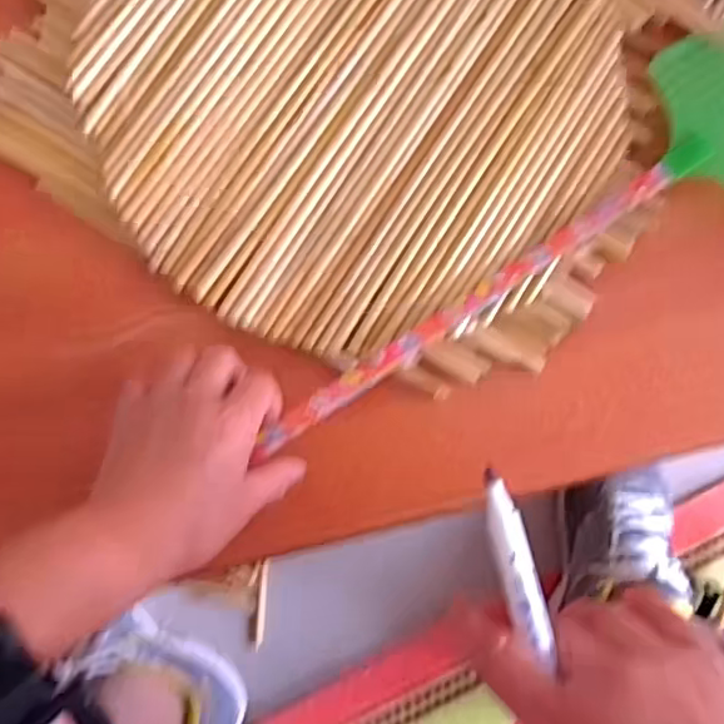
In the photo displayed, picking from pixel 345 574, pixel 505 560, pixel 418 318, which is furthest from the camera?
pixel 345 574

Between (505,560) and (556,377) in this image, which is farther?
(556,377)

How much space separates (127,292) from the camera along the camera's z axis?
0.46 m

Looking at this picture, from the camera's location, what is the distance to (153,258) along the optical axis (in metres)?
0.46

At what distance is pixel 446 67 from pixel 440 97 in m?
0.02

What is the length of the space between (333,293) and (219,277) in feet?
0.24

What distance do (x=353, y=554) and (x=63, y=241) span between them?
1.335ft

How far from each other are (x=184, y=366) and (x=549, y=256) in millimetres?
237

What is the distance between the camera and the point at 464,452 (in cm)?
49.5

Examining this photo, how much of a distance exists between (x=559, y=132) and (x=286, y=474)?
0.920 feet

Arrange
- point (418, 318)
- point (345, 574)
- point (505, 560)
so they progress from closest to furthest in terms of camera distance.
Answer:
point (505, 560) → point (418, 318) → point (345, 574)

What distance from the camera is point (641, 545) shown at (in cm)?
64.4

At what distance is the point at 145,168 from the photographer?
459mm

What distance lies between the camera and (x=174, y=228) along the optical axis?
1.517ft

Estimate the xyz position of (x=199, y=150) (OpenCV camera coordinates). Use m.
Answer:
(-0.105, -0.137, 0.464)

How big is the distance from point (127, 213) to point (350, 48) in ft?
0.59

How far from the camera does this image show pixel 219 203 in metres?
0.47

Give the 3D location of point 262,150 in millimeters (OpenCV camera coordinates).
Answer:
(-65, -138, 466)

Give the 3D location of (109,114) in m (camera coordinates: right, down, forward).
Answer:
(-0.160, -0.158, 0.456)

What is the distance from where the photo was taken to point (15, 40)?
1.522 feet

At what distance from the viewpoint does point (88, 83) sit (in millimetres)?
453

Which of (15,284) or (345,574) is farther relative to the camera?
(345,574)
